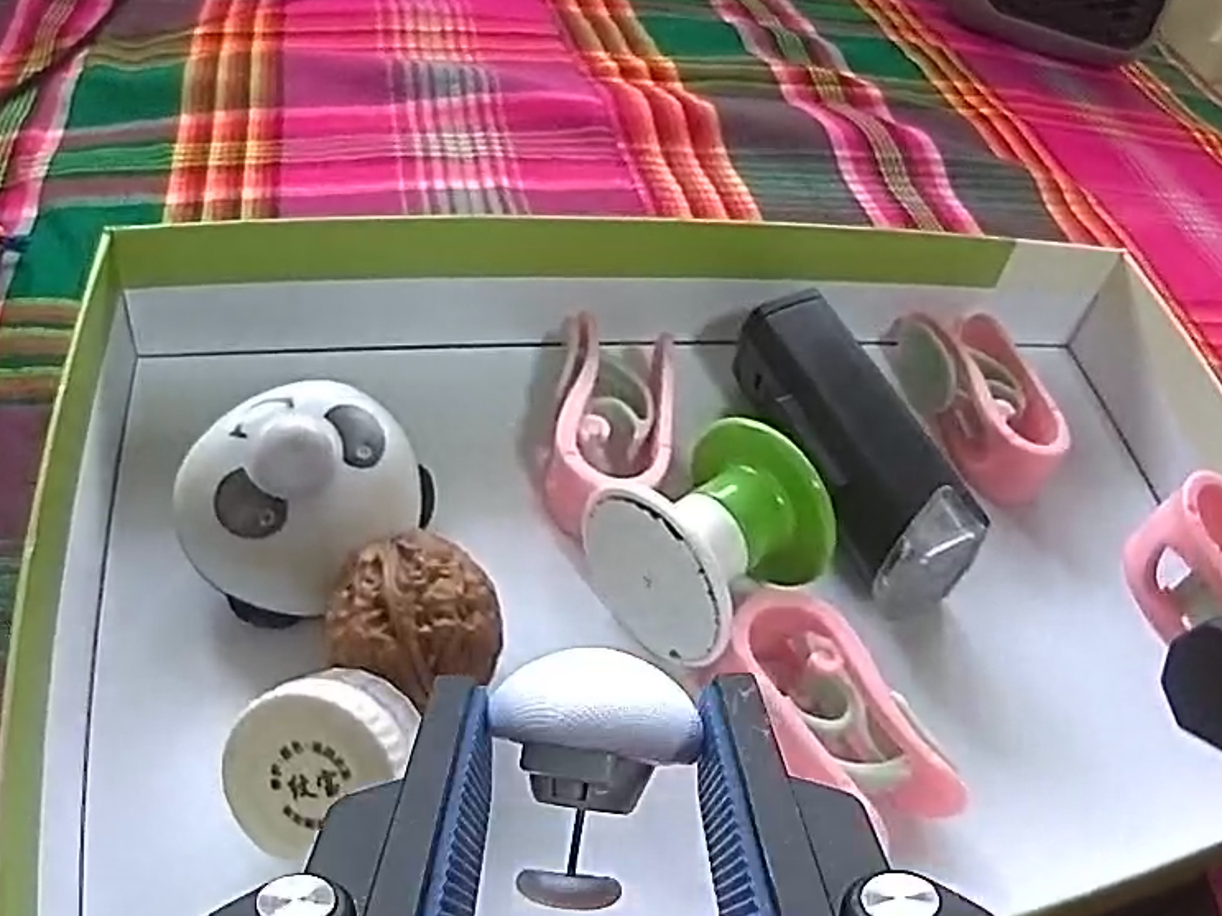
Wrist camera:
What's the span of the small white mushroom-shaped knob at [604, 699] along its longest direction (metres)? 0.023
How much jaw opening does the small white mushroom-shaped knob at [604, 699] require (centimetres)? 1.2
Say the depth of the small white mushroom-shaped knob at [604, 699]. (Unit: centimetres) 11.0
